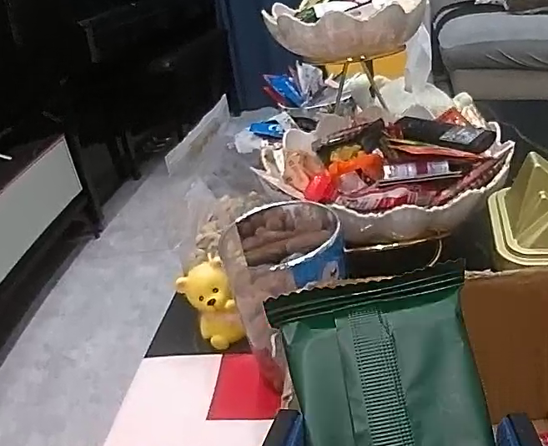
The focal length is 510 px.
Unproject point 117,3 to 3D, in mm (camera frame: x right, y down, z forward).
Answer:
(-789, -1036, 2217)

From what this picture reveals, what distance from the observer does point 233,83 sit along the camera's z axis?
2726mm

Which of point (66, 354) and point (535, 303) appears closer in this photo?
point (535, 303)

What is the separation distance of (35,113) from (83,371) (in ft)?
3.207

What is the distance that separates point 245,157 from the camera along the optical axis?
0.621m

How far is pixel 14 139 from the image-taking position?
167.6 cm

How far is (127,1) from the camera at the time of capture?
7.540 ft

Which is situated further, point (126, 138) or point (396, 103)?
point (126, 138)

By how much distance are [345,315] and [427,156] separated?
0.402m

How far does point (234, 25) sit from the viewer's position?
256.2 centimetres

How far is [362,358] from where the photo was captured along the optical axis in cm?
11.8

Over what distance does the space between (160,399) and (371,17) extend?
433mm

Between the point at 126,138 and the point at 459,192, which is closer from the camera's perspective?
the point at 459,192

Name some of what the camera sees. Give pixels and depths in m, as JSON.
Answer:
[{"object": "yellow bear toy", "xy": [217, 303], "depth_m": 0.484}, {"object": "dark green snack packet", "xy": [400, 445], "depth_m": 0.104}]

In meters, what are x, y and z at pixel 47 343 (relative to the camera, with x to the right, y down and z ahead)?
(-0.649, 0.305, 1.317)

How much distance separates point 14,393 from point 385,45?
119.0cm

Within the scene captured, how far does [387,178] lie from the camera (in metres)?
0.495

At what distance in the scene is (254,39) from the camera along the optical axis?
2.578 m
